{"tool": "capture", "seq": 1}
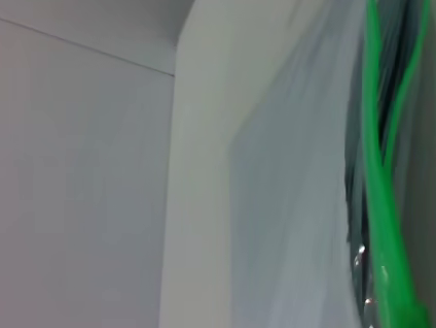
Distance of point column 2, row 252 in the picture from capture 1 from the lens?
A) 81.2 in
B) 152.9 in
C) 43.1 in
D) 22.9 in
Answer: D) 22.9 in
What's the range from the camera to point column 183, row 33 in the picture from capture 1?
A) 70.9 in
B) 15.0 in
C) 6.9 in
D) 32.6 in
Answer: D) 32.6 in
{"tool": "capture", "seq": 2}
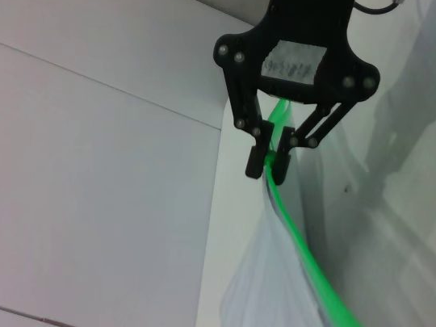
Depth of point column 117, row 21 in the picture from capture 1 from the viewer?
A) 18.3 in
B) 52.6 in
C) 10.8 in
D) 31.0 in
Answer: D) 31.0 in
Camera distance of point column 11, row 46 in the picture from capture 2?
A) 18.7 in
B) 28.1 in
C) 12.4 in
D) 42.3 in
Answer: B) 28.1 in
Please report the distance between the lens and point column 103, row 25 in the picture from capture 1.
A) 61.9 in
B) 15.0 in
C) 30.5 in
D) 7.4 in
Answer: C) 30.5 in
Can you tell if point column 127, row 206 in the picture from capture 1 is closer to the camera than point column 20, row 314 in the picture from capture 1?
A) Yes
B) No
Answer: B) No
